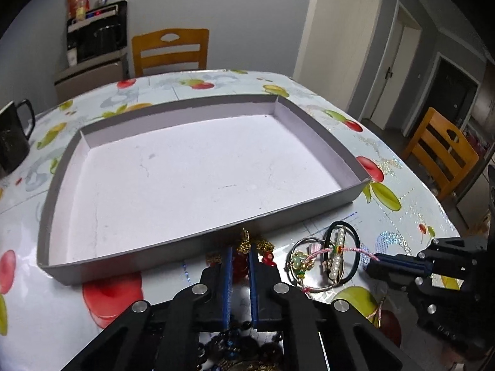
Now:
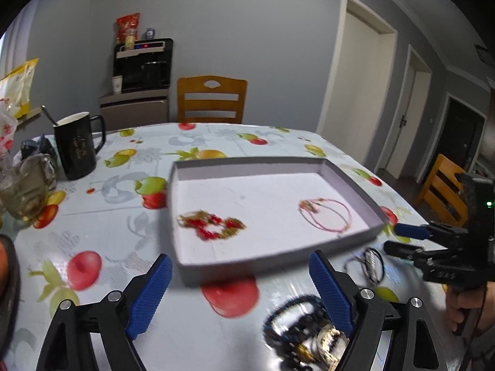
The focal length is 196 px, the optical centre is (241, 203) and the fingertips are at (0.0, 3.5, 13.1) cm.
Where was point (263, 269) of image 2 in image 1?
[153, 265]
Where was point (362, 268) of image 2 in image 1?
[319, 255]
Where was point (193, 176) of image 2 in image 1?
[103, 140]
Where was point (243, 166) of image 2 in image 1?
[165, 115]
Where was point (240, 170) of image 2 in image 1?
[160, 120]
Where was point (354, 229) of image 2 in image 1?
[315, 192]
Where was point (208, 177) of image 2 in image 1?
[121, 136]
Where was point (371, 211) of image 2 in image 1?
[345, 165]
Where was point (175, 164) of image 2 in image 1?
[80, 131]
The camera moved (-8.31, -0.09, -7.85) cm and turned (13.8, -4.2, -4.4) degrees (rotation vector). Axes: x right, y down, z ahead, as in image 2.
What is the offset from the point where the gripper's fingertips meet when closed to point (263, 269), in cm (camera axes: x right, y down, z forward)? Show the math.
Match in image 1: (153, 265)
Lens distortion: too large to triangulate
Estimated depth ~ 18.6 cm
Right of the camera ~ 2.2 cm
Down from the camera ~ 6.6 cm
From the fingertips = (right, down, depth) - fingertips = (2.2, 6.6, 18.6) - (0.0, 3.5, 13.1) = (2.2, 3.1, 5.5) cm
Would the fingertips close on that exact spot? no
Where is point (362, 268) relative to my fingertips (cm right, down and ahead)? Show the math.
Match in image 1: (319, 255)
Lens distortion: too large to triangulate
Estimated depth ~ 20.7 cm
Right of the camera ~ 15.5 cm
Down from the camera ~ 8.3 cm
From the fingertips = (right, down, depth) - fingertips = (15.5, 8.3, 20.7) - (0.0, 3.5, 13.1) = (15.5, 4.8, 7.6) cm
Would the fingertips close on that exact spot? no
